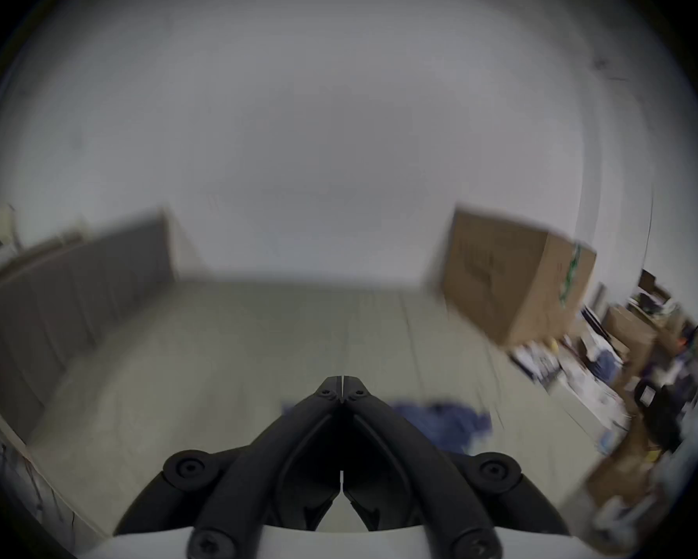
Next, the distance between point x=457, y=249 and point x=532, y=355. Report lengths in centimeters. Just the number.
64.4
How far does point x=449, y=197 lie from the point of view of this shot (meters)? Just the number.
1.063
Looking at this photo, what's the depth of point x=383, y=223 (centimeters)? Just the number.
107.8
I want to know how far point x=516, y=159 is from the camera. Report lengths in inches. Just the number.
39.4
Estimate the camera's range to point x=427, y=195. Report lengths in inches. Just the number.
41.1
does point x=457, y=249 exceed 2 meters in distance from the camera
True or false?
False
